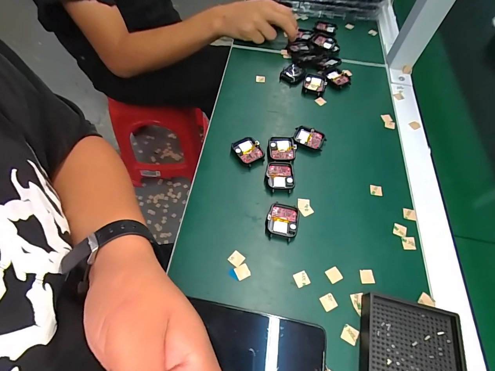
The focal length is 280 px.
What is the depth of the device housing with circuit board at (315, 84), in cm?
49.1
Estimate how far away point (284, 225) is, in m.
0.345
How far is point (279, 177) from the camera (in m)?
0.381
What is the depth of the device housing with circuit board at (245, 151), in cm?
40.6
